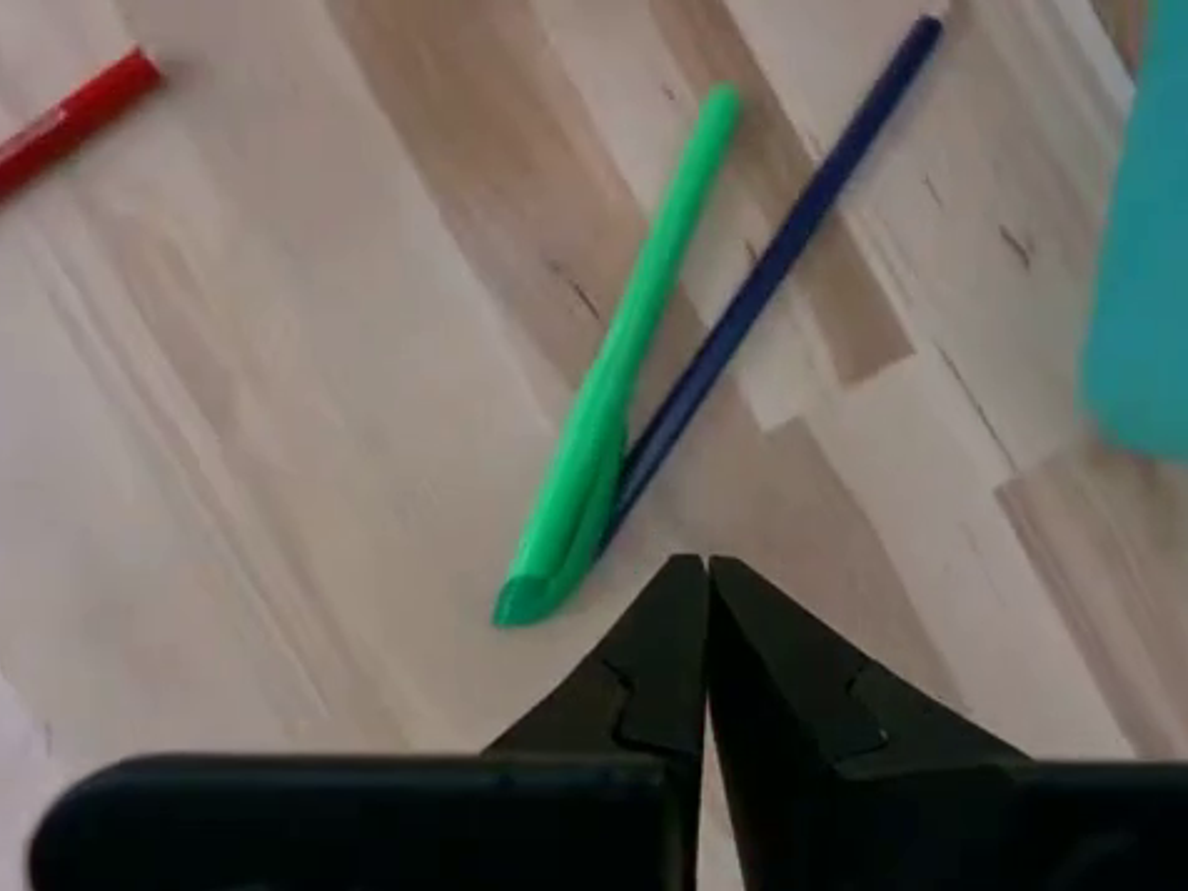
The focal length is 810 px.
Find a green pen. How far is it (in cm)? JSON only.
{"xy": [575, 500], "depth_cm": 18.4}
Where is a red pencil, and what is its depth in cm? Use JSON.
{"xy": [8, 165], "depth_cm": 18.1}
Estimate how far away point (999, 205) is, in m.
0.205
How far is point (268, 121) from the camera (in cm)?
19.0
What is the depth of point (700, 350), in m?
0.195
